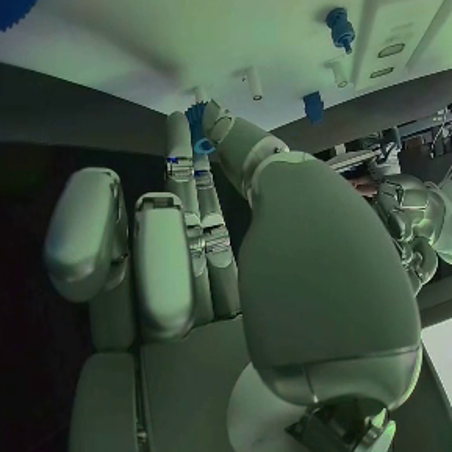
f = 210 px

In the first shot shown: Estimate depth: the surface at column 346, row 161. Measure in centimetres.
137.6
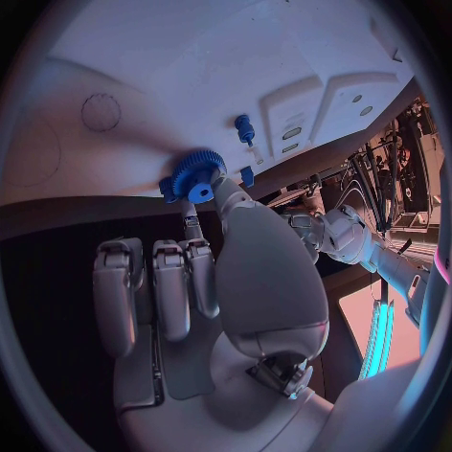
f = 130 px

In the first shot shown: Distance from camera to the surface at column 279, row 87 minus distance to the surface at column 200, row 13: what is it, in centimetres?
8.4
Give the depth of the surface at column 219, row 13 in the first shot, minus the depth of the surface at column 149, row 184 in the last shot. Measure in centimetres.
-5.1
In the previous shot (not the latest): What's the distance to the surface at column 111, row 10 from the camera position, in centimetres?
6.0
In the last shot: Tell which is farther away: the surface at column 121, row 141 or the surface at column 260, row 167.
surface at column 260, row 167
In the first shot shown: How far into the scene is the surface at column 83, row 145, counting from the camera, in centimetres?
16.4
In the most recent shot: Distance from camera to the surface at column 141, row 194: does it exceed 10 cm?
Yes
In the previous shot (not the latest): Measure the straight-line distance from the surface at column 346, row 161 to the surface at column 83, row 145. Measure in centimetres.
162.2
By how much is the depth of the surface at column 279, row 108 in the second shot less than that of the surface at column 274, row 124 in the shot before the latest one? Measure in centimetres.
16.4
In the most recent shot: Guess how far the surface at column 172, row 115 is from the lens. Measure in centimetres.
6.7
